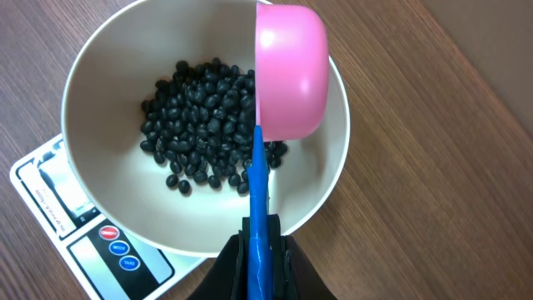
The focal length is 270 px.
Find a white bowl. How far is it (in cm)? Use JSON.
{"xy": [161, 32], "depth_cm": 18.8}
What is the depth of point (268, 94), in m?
0.126
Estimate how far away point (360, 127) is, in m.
0.291
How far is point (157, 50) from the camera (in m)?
0.196
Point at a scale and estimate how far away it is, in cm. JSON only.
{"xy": [122, 269], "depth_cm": 20.7}
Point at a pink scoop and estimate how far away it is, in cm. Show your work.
Location: (291, 37)
Opposite edges: (256, 72), (328, 72)
Size in the image = 328 − 256 = 72 px
True size ≈ 3.4 cm
Depth = focal length × true size ÷ size in the image = 270 × 3.4 ÷ 72 = 12.8 cm
